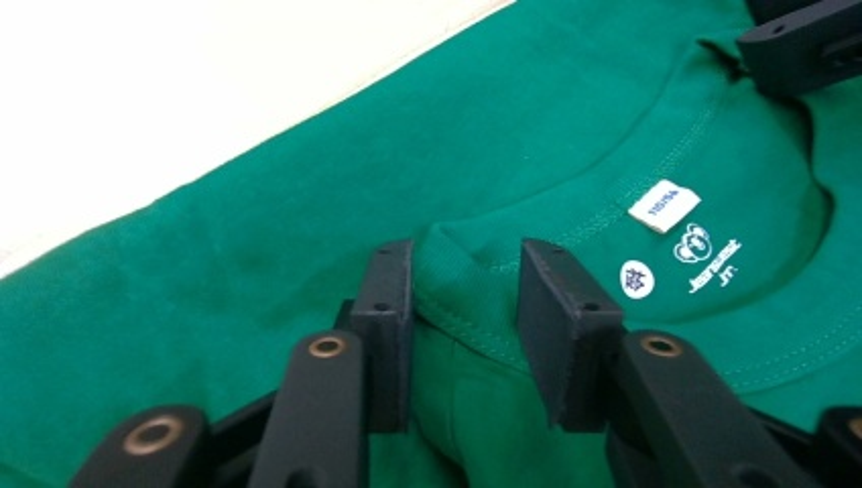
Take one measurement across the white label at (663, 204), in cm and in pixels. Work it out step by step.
Physical size ≈ 1.2 cm
Edge pixels: (649, 190), (679, 220)
Size in the image = √((679 - 649)² + (220 - 190)²) = 42 px
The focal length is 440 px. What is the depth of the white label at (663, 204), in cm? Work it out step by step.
Distance = focal length × physical size / size in the image = 440 × 1.2 / 42 = 12.6 cm
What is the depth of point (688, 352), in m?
0.063
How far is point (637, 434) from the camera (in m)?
0.061
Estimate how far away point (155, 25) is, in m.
0.157
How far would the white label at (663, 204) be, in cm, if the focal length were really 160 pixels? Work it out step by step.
Distance = focal length × physical size / size in the image = 160 × 1.2 / 42 = 4.6 cm
